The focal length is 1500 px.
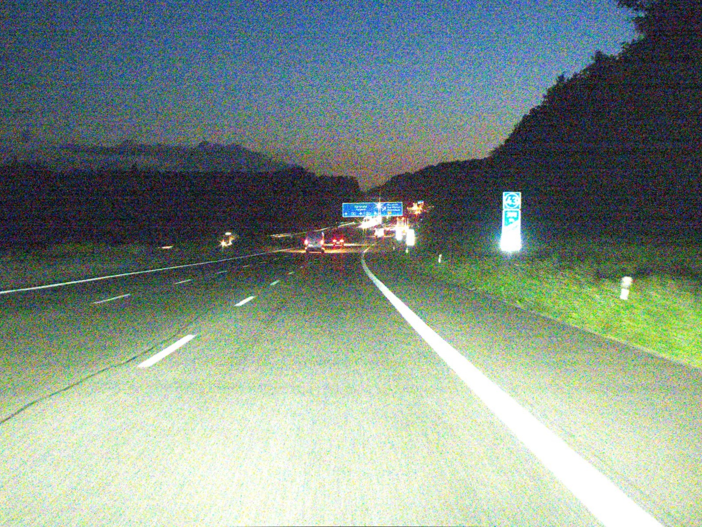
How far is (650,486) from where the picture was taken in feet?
32.0

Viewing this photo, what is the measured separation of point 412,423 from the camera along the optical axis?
13.1 meters

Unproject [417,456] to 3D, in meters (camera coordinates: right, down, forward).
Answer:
(0.49, 1.40, 11.05)

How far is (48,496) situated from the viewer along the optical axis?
9.09m

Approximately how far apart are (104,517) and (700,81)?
64620 mm

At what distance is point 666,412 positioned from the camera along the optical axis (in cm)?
1412

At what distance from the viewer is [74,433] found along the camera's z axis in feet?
39.7

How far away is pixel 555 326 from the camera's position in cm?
2875

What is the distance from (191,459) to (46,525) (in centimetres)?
253

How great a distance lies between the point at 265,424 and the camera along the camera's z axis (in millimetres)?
12839

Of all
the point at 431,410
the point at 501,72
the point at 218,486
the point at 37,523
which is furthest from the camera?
the point at 501,72

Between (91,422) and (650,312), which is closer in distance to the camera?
(91,422)

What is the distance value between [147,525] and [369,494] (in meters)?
1.72

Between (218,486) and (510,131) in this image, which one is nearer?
(218,486)

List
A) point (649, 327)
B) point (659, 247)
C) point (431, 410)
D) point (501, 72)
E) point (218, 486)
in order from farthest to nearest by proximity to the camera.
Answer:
1. point (501, 72)
2. point (659, 247)
3. point (649, 327)
4. point (431, 410)
5. point (218, 486)

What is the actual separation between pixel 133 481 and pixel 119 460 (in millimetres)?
856

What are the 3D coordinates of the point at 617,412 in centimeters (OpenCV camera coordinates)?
(250, 138, 1411)

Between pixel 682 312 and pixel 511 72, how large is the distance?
114 feet

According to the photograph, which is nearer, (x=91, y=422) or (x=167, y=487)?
(x=167, y=487)

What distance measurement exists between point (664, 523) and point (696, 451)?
3083mm

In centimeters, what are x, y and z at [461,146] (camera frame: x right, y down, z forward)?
(424, -446, 5751)

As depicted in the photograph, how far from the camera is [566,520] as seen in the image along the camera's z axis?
28.1 feet

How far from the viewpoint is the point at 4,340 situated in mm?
23266
